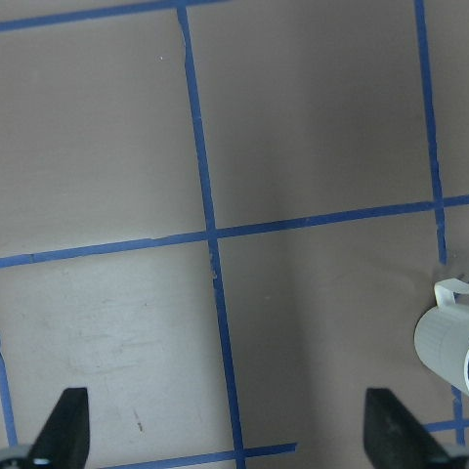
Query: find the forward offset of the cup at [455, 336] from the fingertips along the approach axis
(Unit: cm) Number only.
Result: 24.8
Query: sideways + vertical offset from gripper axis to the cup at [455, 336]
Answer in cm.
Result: right: 22.9 / down: 6.2
